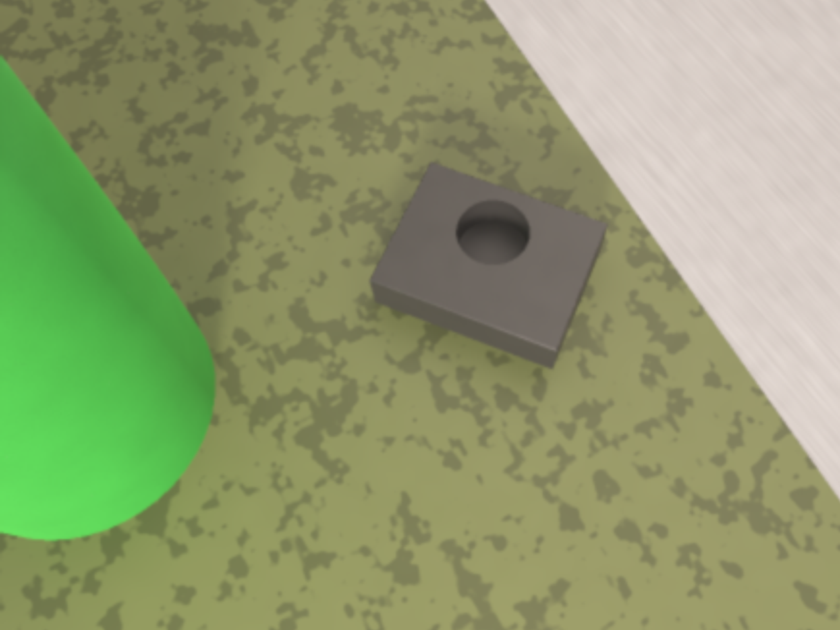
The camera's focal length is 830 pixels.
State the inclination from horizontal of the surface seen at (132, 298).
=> Around 89 degrees
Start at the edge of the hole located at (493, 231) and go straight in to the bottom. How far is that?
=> Around 0.015 meters
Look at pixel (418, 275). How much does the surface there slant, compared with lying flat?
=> Around 0 degrees
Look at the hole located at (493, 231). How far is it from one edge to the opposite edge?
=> Around 0.028 meters
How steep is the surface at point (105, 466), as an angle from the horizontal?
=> Around 88 degrees
